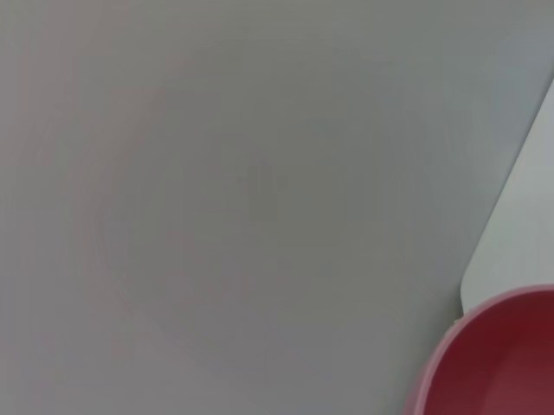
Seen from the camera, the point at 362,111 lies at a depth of 443 mm.
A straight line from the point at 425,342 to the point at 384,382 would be 57 mm long.
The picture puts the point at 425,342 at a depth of 477 mm.
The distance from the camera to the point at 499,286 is 463 mm.
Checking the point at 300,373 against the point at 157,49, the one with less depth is the point at 157,49.
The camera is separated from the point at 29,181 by 309 mm.
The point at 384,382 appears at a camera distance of 450 mm.
